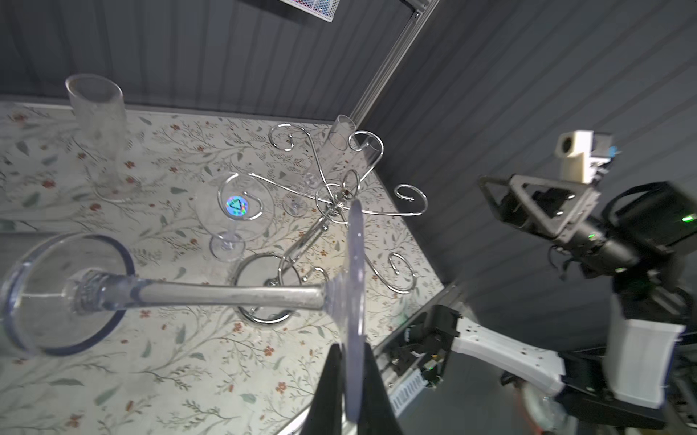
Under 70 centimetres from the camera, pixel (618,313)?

yep

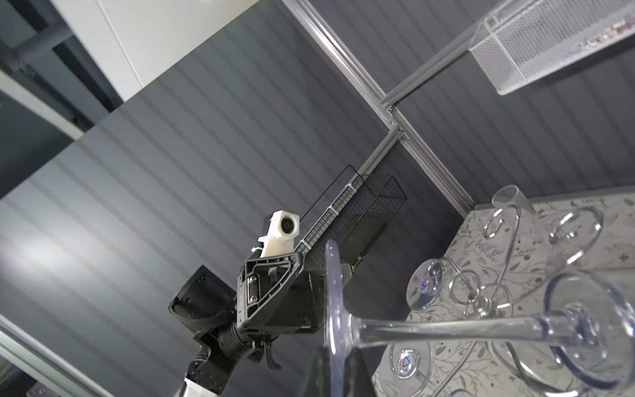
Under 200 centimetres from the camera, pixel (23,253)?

yep

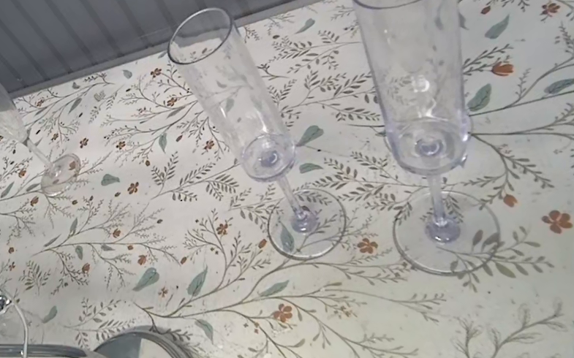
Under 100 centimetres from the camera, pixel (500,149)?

yep

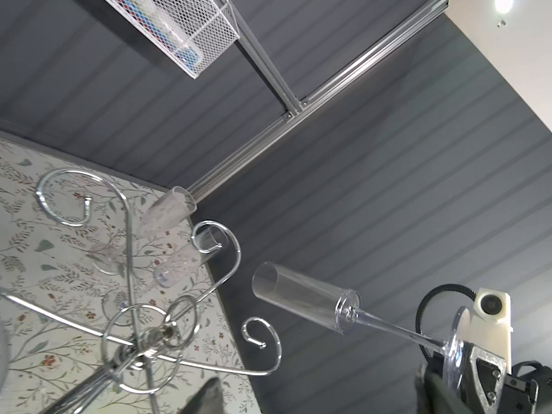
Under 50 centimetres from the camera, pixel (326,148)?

nope

